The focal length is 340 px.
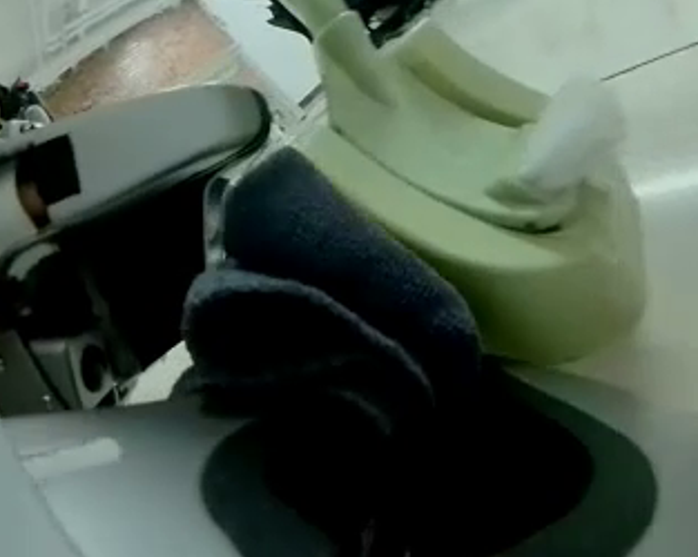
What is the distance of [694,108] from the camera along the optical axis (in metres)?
0.090

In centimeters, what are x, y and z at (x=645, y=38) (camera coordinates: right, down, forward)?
(19.8, -15.8, 13.2)

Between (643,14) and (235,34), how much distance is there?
5.322 m

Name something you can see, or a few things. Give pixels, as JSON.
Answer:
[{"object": "dark blue cloth", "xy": [326, 306]}]

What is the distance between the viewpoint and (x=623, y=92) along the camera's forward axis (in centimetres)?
13.3

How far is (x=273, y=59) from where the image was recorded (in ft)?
13.369

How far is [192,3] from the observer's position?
3.787m

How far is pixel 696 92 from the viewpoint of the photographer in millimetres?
90

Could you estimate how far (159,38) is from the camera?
3612 millimetres

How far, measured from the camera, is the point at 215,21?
395.6cm

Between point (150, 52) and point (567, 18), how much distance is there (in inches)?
197.83

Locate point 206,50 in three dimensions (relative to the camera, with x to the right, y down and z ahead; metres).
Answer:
(-2.121, -2.927, 3.936)

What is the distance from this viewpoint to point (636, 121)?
0.118 meters
